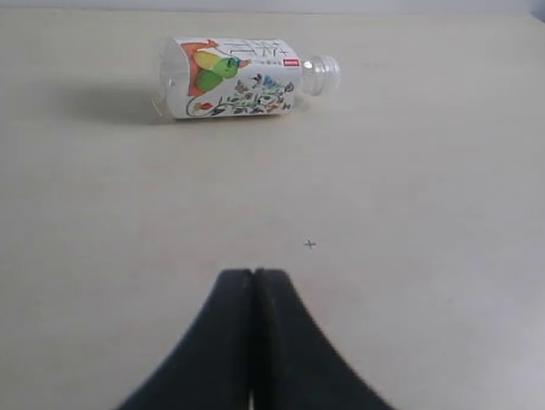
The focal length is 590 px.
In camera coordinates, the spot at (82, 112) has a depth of 0.50 m.
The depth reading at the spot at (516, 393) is 0.38 m.
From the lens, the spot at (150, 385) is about 0.08 m away.
